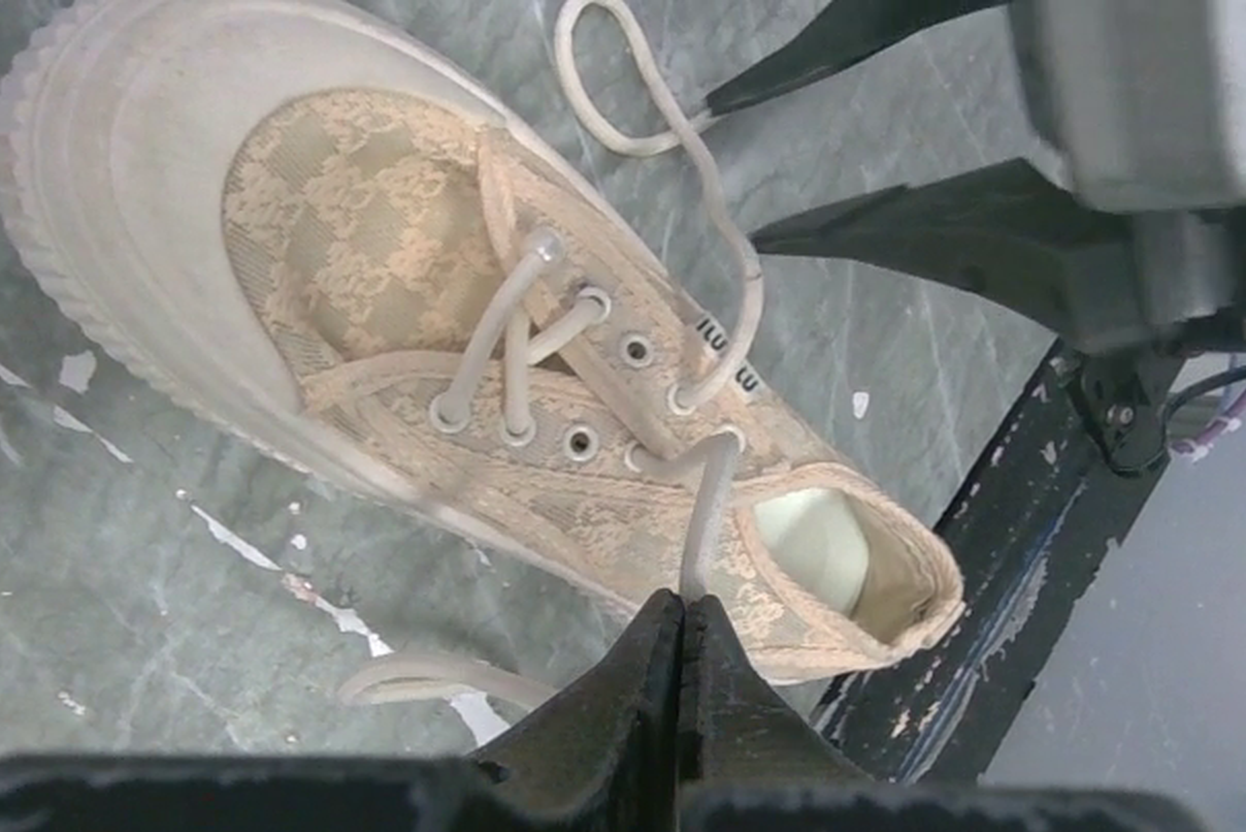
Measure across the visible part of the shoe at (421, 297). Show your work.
Physical size ≈ 23.6 cm
Opposite edges: (22, 54), (952, 622)
Size in pixels = √((952 - 22)² + (622 - 54)²) = 1090 px
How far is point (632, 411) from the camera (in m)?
0.212
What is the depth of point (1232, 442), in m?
0.548
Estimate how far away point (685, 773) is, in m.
0.077
